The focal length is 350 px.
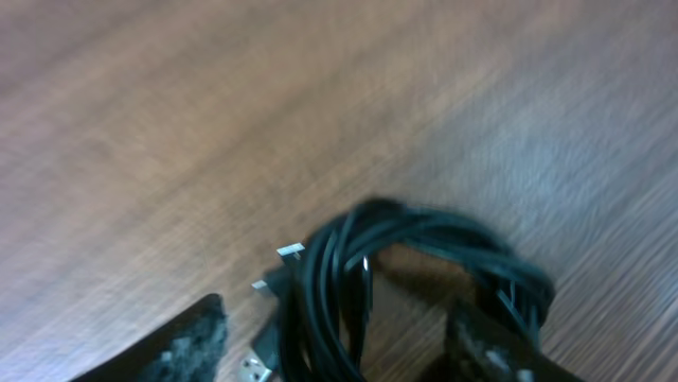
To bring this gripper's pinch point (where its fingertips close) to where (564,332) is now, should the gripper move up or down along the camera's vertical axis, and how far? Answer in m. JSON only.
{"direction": "down", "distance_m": 0.024}

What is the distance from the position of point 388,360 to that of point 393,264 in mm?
38

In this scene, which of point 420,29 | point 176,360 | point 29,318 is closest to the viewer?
point 176,360

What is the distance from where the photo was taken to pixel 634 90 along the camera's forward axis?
177 mm

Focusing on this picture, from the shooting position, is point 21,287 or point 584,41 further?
point 584,41

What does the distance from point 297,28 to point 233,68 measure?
0.043m

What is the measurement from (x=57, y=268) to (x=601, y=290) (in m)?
0.233

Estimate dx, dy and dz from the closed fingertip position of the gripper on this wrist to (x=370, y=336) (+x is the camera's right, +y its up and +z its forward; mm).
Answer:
(13, -25, 43)

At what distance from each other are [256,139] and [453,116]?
0.099m

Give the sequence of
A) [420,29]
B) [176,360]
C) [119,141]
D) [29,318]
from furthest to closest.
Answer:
[420,29] > [119,141] > [29,318] > [176,360]

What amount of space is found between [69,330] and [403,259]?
0.463 ft

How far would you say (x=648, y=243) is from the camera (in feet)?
0.494

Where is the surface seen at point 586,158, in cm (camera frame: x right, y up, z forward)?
(11.9, 1.6, 16.4)

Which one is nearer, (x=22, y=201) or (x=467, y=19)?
(x=22, y=201)

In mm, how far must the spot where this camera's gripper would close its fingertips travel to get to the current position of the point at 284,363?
55

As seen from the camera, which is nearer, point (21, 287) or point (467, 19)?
point (21, 287)

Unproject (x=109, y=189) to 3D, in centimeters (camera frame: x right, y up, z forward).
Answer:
(-10.8, 0.1, 16.0)

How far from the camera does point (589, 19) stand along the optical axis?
0.635 feet

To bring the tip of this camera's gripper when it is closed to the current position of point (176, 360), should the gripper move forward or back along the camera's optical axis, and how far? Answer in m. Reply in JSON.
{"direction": "back", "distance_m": 0.027}

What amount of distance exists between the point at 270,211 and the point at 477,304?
97 millimetres

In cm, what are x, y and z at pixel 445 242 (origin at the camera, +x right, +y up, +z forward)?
(4.6, -2.2, 14.8)

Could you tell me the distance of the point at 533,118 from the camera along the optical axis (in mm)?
172

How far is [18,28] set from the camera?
0.631ft

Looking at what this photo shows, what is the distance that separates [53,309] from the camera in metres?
0.142

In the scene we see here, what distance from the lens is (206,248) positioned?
15.0 cm

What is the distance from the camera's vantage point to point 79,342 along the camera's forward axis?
0.452ft

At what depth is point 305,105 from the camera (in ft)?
0.574
